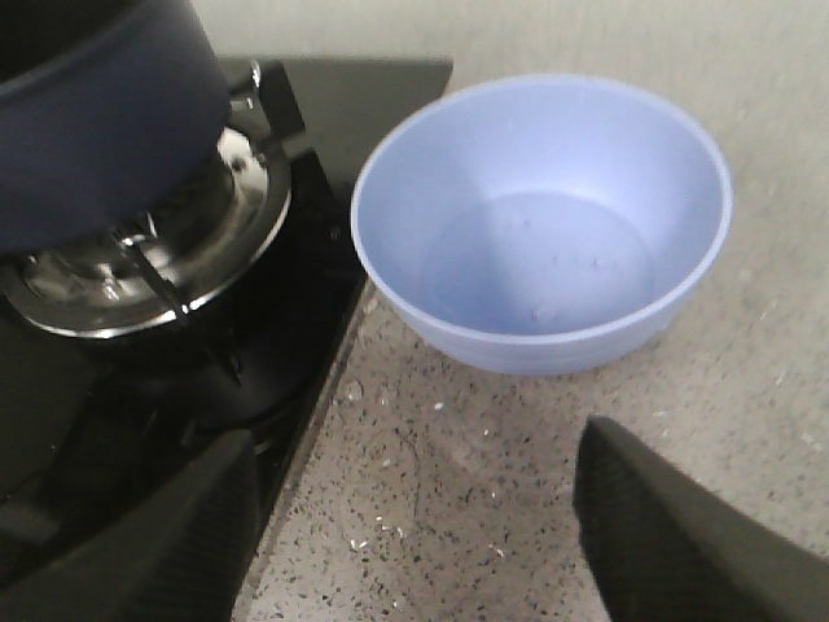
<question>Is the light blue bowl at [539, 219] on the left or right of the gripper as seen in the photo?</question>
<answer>right</answer>
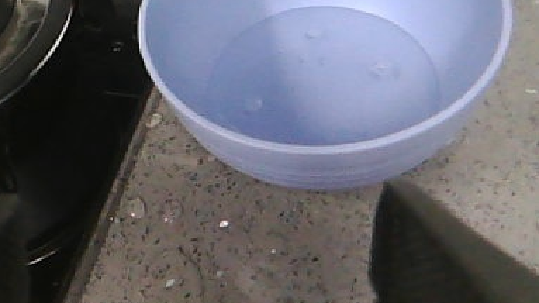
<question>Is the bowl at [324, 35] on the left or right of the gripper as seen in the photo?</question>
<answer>right</answer>
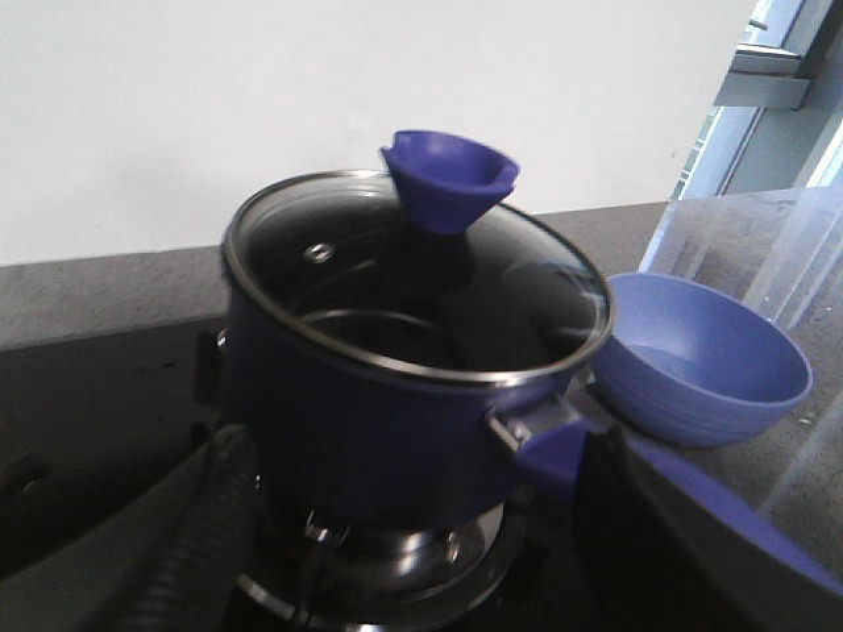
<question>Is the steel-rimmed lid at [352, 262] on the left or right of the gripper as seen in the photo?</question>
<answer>left</answer>
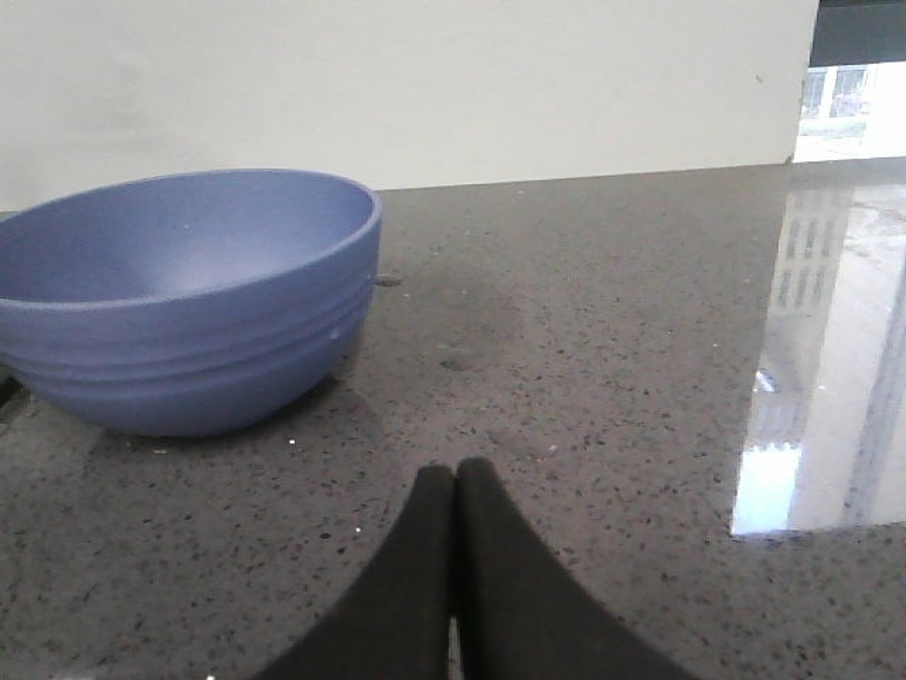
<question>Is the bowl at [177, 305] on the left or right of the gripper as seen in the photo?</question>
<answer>left</answer>
